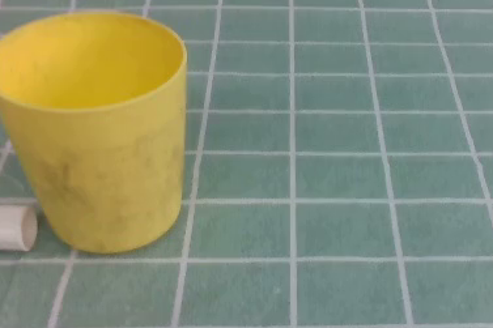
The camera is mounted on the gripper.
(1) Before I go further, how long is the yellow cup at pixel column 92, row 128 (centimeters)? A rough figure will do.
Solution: I'd guess 11 centimeters.
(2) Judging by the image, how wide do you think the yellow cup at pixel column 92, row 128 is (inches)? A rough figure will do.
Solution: That'd be about 3 inches.
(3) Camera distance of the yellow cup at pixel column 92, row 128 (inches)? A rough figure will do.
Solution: About 12 inches.
